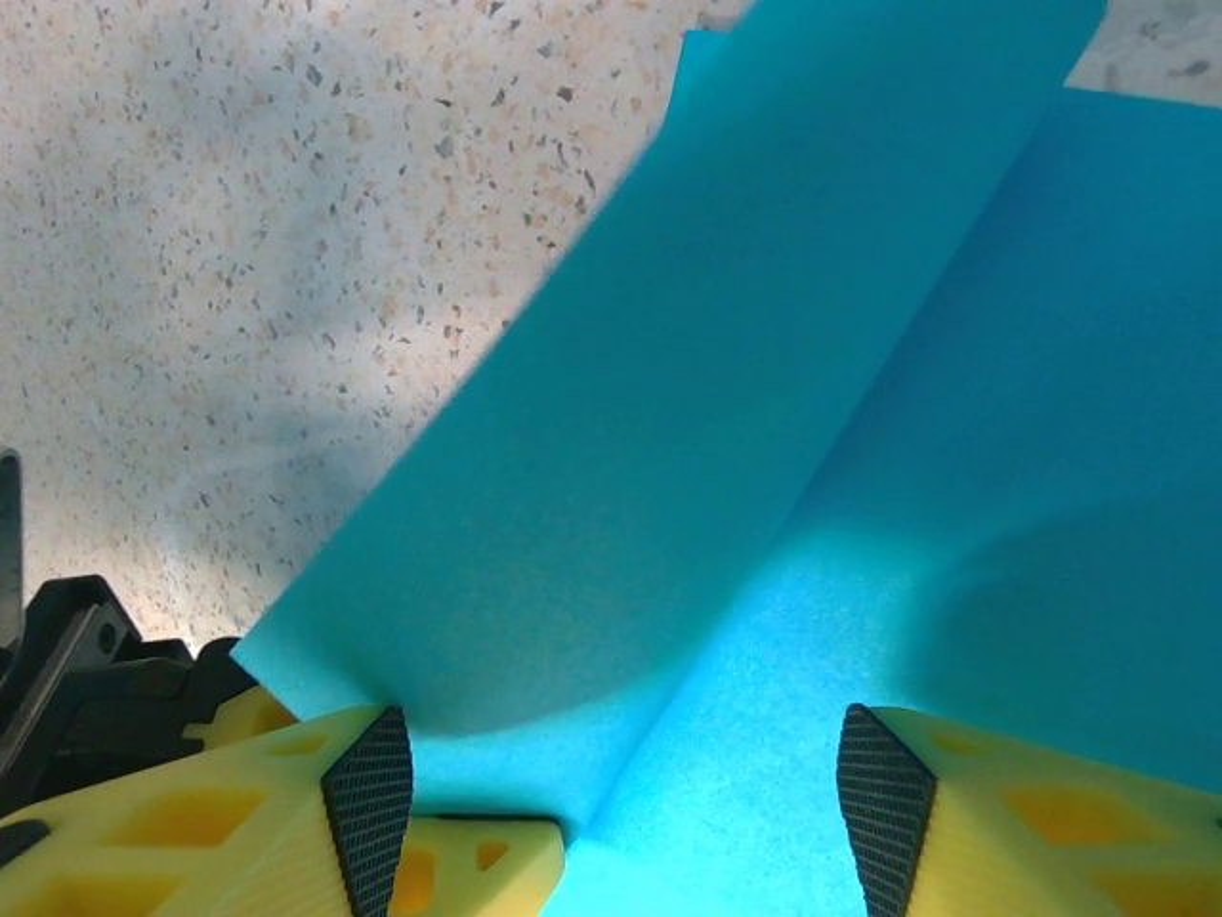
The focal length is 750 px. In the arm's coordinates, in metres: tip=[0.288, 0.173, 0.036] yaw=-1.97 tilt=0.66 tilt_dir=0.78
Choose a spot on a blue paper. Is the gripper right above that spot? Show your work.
Blue paper: pixel (527, 587)
Going straight down, the gripper lands at: (724, 662)
Error right in the image ≈ -0.018 m
Error up in the image ≈ 0.016 m
Image right, in the arm's axes = (cos(yaw), sin(yaw)) = (cos(-1.97), sin(-1.97)) = (-0.389, -0.921)
Image up, in the arm's axes = (-sin(yaw), cos(yaw)) = (0.921, -0.389)
Move = error right · image right + error up · image up = -0.018 · (-0.389, -0.921) + 0.016 · (0.921, -0.389) = (0.022, 0.010) m
Goal = tip + move = (0.288, 0.173) + (0.022, 0.010) = (0.310, 0.183) m
Length of the move = √(0.022² + 0.010²) = 0.024 m
Lined up (within 0.02 m)? 0.024 ≥ 0.02, so no
